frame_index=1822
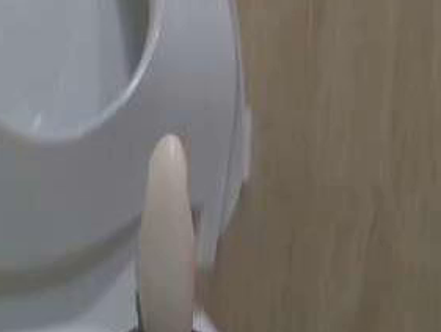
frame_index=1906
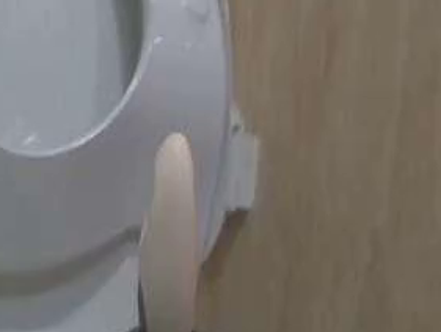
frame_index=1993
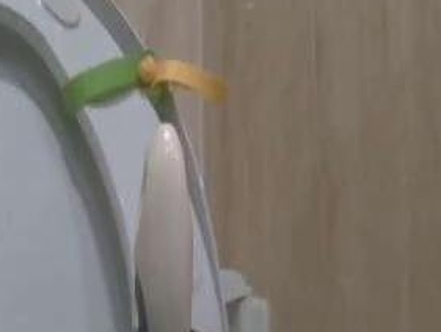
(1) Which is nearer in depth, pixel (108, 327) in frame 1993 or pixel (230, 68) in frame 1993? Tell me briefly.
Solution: Pixel (108, 327) in frame 1993 is nearer the lens.
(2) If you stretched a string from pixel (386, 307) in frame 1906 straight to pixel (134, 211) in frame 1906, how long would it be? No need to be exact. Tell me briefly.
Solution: Just about 389 millimetres.
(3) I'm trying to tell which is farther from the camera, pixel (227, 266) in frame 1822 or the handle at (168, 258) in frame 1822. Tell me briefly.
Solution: pixel (227, 266) in frame 1822
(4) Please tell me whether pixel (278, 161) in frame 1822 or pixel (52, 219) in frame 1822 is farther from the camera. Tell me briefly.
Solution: Pixel (278, 161) in frame 1822 is deeper.
